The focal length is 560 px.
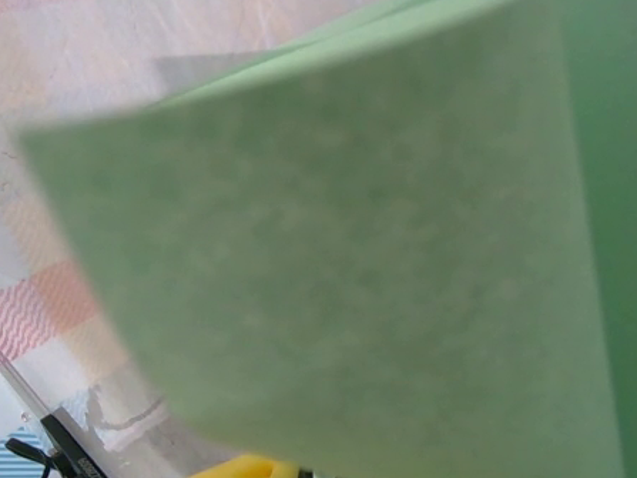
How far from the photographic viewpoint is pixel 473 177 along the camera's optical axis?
5.0 cm

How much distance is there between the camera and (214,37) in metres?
0.07

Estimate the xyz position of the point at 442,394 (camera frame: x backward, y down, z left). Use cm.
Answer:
(-6.1, 1.7, -1.4)

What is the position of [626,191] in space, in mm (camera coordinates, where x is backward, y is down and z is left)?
(-43, -4, -24)

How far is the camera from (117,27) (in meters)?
0.09

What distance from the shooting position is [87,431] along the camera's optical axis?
345 millimetres

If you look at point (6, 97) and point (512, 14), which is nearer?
point (512, 14)

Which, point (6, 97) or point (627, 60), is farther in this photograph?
point (6, 97)

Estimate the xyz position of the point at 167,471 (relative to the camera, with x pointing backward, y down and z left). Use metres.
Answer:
(-0.221, 0.094, 0.061)

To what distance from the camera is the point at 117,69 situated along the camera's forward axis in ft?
0.31

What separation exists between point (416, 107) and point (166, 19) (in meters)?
0.04

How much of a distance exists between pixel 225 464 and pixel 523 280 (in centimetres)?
5.1

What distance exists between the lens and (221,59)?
7.3 cm

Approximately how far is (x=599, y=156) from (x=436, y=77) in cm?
1.5

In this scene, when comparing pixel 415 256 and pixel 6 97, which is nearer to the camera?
pixel 415 256

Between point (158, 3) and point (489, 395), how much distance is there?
0.215ft

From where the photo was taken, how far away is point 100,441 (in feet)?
1.06

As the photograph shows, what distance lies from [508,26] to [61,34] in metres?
0.09

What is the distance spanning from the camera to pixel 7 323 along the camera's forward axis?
0.37 metres

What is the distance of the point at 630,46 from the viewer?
39 millimetres

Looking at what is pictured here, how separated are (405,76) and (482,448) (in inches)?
1.64

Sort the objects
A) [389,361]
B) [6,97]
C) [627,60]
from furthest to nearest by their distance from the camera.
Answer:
1. [6,97]
2. [389,361]
3. [627,60]

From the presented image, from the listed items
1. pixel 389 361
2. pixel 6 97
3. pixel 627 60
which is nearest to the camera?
pixel 627 60
